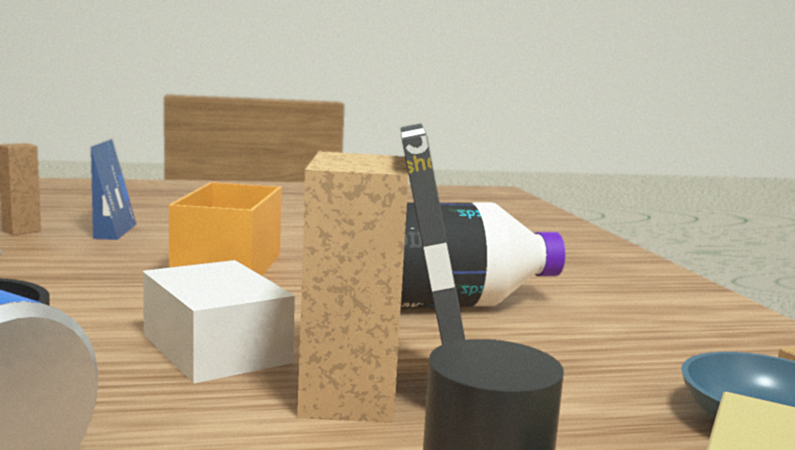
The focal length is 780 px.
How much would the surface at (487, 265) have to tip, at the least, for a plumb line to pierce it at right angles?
87 degrees.
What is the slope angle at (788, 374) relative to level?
59 degrees.
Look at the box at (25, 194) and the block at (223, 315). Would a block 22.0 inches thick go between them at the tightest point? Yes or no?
No.
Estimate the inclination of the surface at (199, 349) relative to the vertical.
0 degrees.
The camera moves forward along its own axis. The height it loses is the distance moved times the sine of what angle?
12 degrees.
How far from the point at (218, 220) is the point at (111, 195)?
6.8 inches.
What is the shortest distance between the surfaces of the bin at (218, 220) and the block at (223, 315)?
2.4 inches.
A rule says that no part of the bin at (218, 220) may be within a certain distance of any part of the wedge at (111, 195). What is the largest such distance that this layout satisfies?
3.1 inches.
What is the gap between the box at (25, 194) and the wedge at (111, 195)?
1.8 inches.
